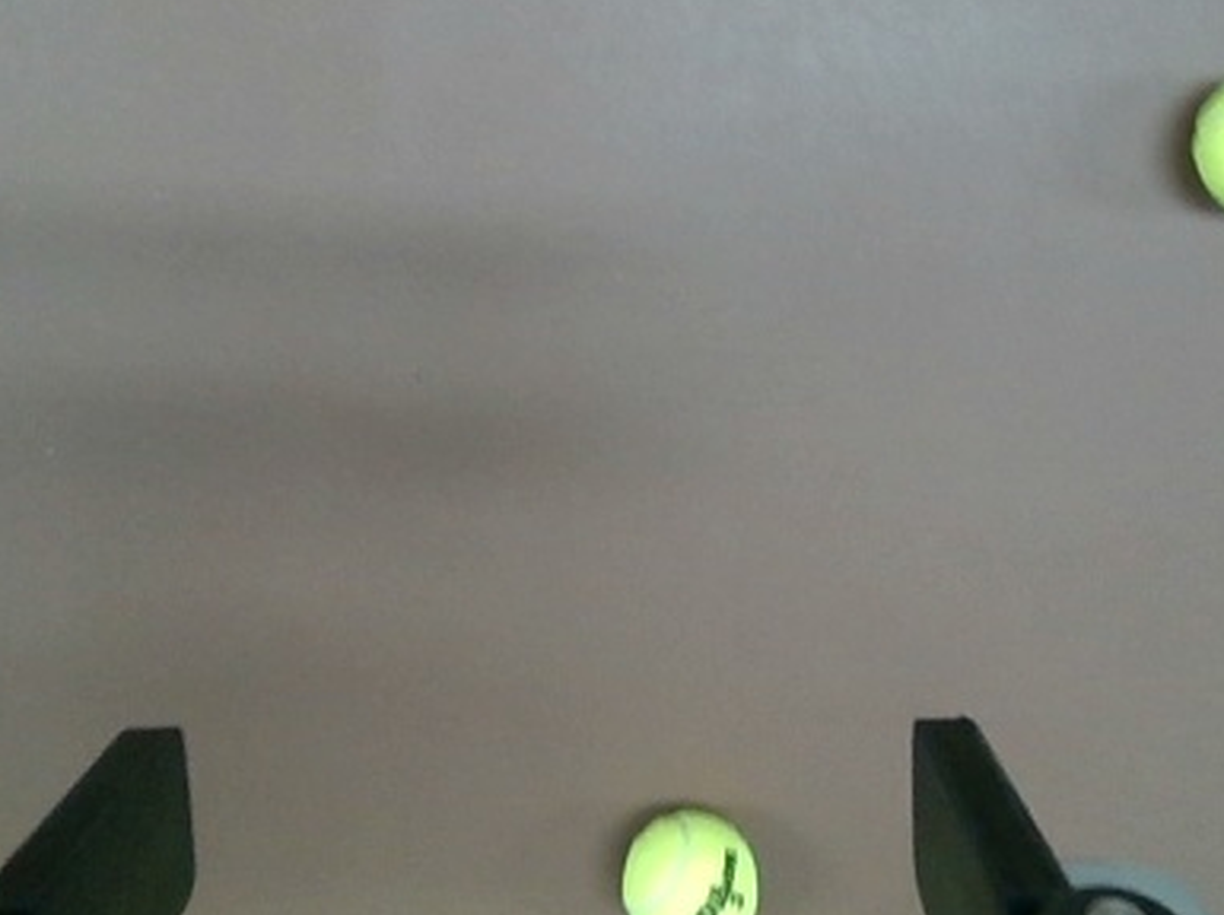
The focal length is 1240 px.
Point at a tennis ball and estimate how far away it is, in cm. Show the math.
Position in the image: (694, 881)
Endpoints: (624, 887), (755, 887)
Apparent size = 755 - 624 = 131 px
Actual size: about 6.4 cm
Depth = focal length * actual size / apparent size = 1240 * 6.4 / 131 = 60.6 cm
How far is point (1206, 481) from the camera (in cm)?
61.8
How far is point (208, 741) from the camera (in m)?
0.642
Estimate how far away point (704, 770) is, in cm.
64.5
